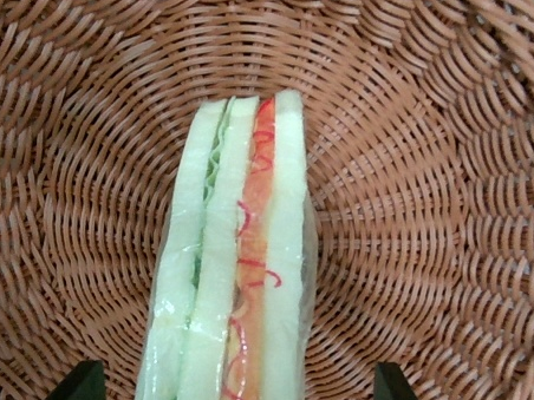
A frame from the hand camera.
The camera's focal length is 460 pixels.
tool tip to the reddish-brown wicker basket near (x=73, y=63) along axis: 6.8 cm
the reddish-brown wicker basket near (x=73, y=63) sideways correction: left by 8.1 cm
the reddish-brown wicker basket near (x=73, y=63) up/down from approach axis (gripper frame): up by 11.6 cm
